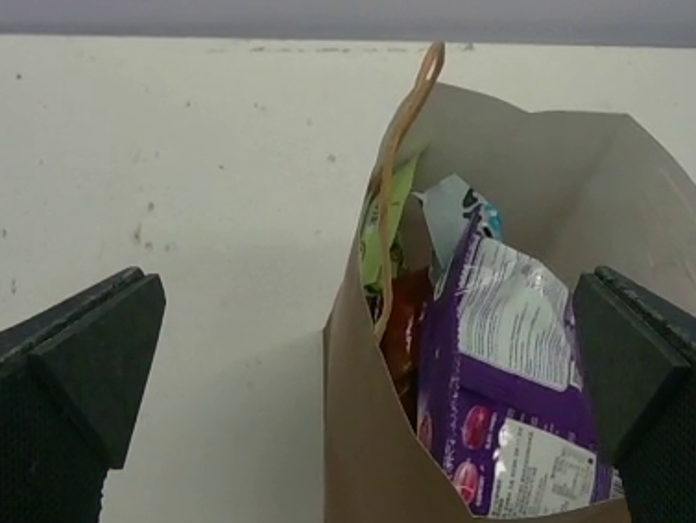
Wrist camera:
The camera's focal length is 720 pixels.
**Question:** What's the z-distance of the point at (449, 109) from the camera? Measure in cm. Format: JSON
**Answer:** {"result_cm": 33.8}

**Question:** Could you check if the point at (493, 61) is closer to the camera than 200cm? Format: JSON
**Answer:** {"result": true}

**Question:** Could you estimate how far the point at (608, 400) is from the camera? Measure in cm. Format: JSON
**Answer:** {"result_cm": 13.8}

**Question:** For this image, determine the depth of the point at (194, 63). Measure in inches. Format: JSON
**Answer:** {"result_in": 27.0}

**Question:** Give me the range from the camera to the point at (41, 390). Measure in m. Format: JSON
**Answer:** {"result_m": 0.112}

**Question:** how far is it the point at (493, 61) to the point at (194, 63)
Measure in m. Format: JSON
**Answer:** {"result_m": 0.320}

